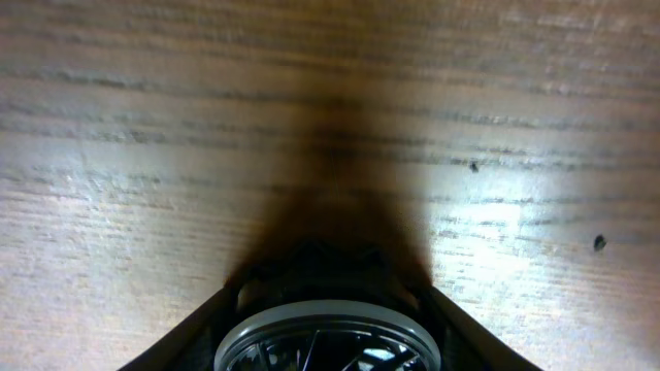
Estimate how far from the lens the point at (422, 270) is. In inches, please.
3.6 in
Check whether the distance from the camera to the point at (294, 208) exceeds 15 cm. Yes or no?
No
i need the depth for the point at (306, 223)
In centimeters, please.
8.3 cm
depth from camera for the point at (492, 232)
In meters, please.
0.085 m
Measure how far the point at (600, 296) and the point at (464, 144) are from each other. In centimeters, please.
6.9 cm
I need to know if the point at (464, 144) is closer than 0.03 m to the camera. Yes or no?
No
